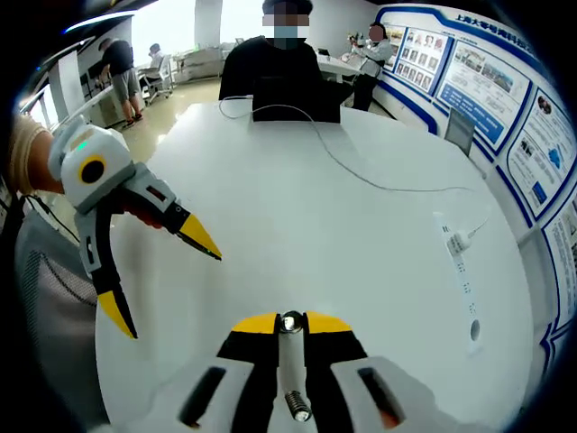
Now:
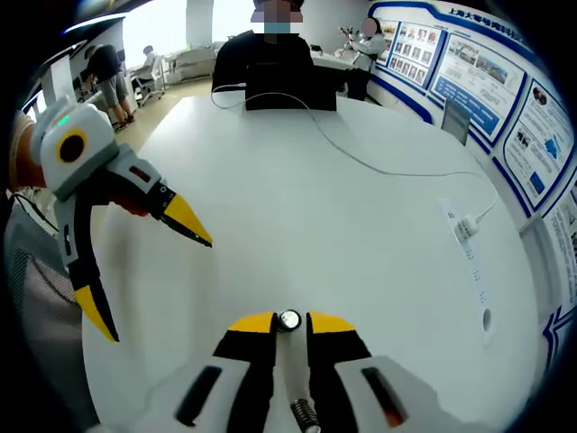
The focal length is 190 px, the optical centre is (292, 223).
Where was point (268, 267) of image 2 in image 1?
[269, 275]
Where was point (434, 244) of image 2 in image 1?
[425, 257]
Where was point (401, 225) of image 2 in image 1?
[394, 239]
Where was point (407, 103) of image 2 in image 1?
[412, 109]
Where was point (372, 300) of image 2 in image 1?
[361, 308]
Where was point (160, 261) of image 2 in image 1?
[172, 266]
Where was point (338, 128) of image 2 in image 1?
[341, 141]
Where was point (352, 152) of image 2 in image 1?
[352, 166]
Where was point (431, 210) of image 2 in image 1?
[425, 224]
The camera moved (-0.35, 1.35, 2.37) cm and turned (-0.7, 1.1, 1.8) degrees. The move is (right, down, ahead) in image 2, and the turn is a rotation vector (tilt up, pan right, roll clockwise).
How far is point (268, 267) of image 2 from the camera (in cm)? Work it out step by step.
Same point in image 1: (269, 275)
Lens distortion: small
Without the rotation = (269, 275) rotated by (0.7, -1.1, -1.8) degrees = (267, 273)
Shift in y = 273 - 267 = 6 px, too small to triangulate
Depth ≈ 18.3 cm
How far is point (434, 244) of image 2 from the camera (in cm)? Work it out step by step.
Same point in image 1: (425, 257)
Lens distortion: too large to triangulate
Depth ≈ 22.4 cm
